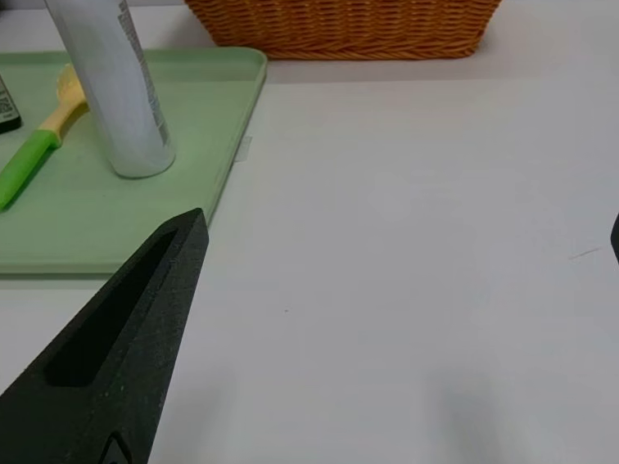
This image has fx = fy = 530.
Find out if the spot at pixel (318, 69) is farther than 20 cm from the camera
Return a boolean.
true
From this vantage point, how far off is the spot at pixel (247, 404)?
21.3 cm from the camera.
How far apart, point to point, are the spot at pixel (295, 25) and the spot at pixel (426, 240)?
Somewhere around 24.7 cm.
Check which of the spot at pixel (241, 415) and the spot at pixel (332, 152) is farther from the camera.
It's the spot at pixel (332, 152).
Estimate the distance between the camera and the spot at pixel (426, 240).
Roughly 27.6 cm.
